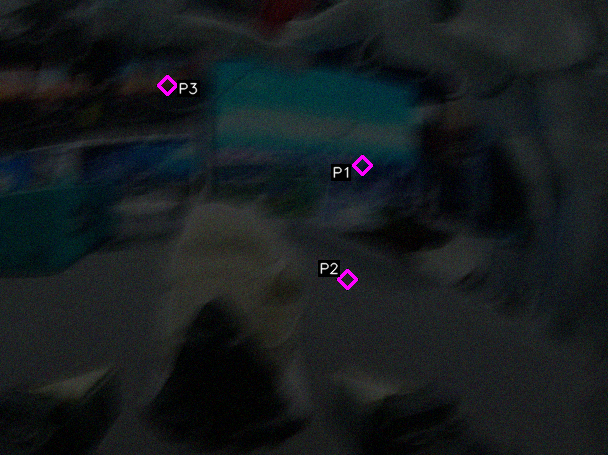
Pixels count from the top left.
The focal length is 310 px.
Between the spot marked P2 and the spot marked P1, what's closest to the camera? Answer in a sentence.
In the depth comparison of the spot marked P2 and the spot marked P1, the closer one is the spot marked P2.
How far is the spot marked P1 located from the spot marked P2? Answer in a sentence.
The spot marked P1 and the spot marked P2 are 235.9 cm apart.
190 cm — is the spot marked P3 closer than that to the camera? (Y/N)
N
